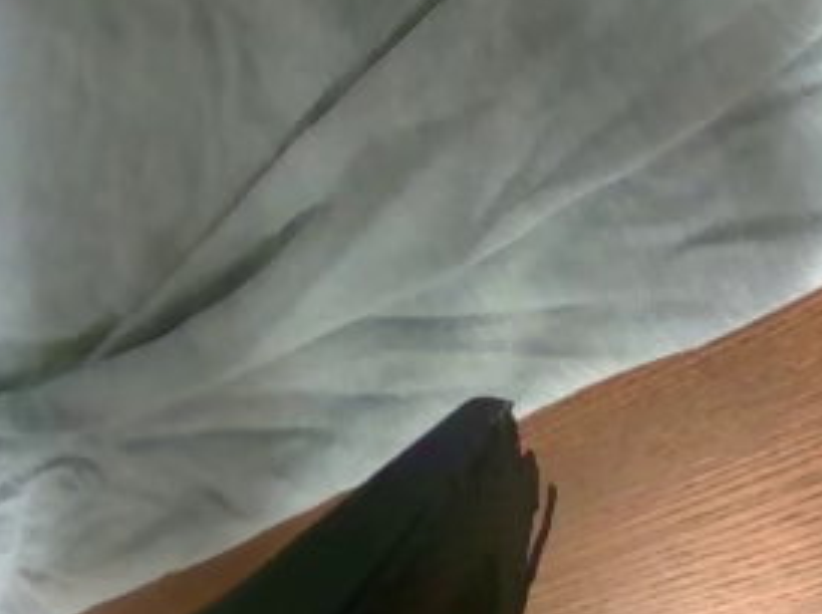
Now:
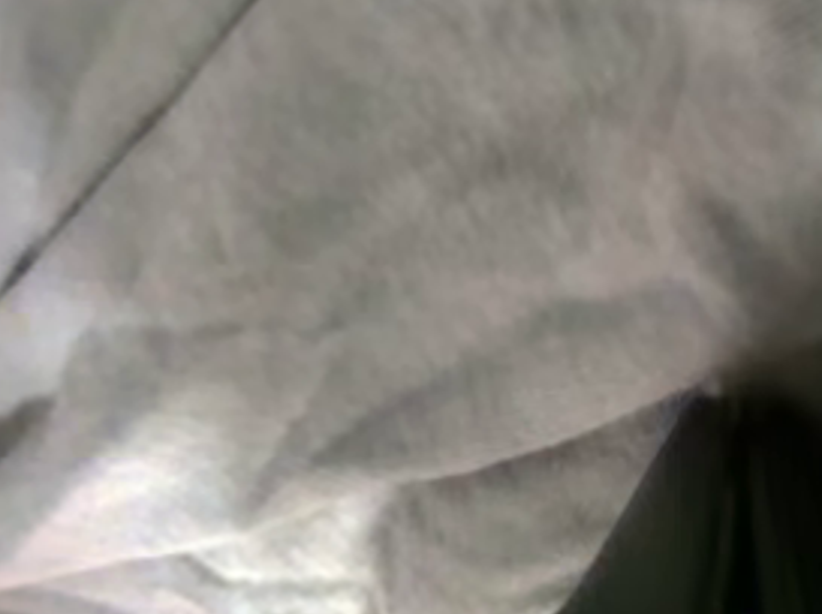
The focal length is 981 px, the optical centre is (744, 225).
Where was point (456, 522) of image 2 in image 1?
[588, 232]
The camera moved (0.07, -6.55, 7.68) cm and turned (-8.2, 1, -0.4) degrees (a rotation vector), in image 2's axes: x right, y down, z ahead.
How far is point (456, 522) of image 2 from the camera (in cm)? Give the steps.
Match in image 1: (588, 232)
Lens distortion: small
With the camera's turn undone = (588, 232) rotated by (8.2, -1, 0.4) degrees = (569, 89)
Parallax in y = 89 - 522 = -433 px
Pixels from centre = 89 - 225 = -136 px
Depth = (focal length · move down - pixels from centre · move ahead) / parallax = (981 · (-6.55) - (-136) · 7.68) / (-433) = (-6425.55 - (-1044.48)) / (-433) = -5381.07 / (-433) = 12.4 cm
